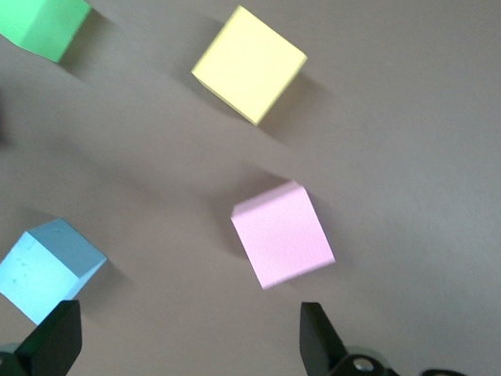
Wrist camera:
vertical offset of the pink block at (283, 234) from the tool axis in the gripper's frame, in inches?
0.5 in up.
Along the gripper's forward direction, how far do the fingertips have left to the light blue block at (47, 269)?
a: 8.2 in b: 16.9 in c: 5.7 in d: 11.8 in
c
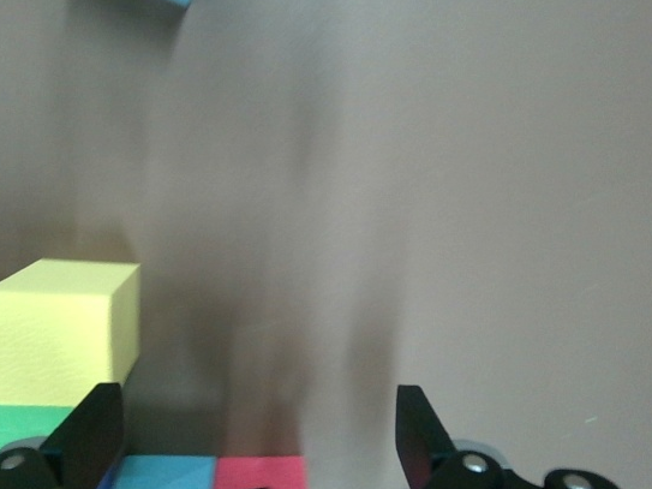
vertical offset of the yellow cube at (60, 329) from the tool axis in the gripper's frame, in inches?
0.4 in up.
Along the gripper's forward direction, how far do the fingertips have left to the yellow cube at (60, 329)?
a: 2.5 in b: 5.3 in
a
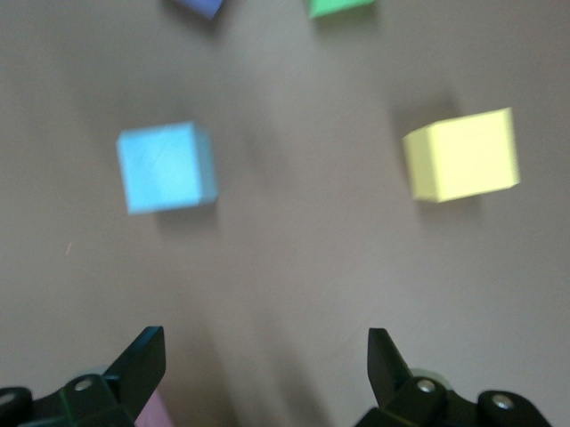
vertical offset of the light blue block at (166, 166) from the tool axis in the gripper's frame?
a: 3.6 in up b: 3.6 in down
a
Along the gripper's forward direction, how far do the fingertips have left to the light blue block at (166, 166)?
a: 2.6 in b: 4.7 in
b
